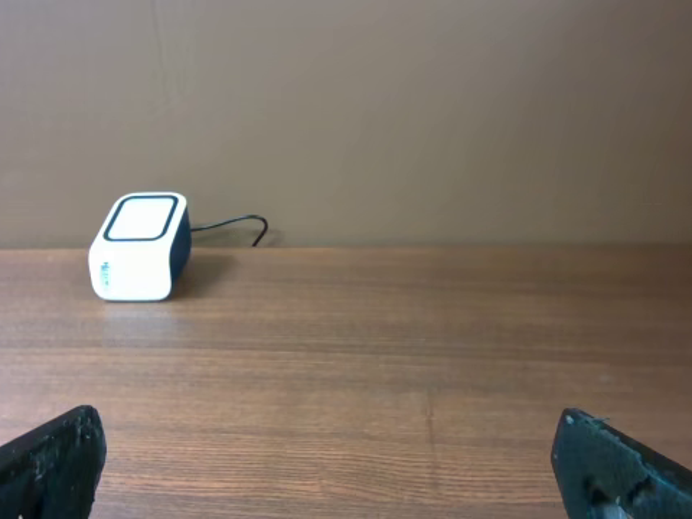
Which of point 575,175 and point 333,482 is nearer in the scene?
point 333,482

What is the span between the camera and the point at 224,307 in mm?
492

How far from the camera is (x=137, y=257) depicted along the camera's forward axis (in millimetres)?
481

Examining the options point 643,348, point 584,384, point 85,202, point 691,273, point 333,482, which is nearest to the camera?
point 333,482

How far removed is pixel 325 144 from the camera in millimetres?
585

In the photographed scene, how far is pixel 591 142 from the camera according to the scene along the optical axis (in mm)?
586

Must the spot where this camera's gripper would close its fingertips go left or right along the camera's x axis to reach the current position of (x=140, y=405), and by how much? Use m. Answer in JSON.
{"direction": "left", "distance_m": 0.158}

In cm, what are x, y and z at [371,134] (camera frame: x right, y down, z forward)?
(3.1, -15.4, 58.0)

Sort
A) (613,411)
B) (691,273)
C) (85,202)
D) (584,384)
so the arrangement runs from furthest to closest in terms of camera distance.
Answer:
(85,202) > (691,273) > (584,384) > (613,411)

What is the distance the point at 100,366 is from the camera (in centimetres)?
40.2

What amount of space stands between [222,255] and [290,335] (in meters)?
0.210

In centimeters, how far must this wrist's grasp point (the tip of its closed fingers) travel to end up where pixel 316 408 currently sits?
27.6

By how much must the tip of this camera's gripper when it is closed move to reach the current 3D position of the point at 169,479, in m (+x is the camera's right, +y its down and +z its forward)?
(-0.111, 0.108, 0.204)

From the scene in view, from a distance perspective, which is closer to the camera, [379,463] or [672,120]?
[379,463]

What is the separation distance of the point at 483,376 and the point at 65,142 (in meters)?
0.567

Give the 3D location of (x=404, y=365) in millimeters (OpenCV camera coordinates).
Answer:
(50, 91, 405)

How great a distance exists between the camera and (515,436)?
335mm

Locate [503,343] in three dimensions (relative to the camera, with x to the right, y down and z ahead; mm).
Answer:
(144, 77, 434)

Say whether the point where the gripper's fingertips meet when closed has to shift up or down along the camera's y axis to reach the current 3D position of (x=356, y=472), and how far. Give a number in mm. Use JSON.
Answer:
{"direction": "down", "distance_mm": 105}

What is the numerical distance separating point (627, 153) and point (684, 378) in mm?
313

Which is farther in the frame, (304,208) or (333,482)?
(304,208)

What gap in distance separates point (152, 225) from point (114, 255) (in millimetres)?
53

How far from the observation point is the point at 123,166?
597 mm

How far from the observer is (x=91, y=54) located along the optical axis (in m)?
0.536

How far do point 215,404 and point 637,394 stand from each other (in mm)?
332

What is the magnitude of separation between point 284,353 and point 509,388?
0.191m

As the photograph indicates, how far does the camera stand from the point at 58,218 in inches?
24.72
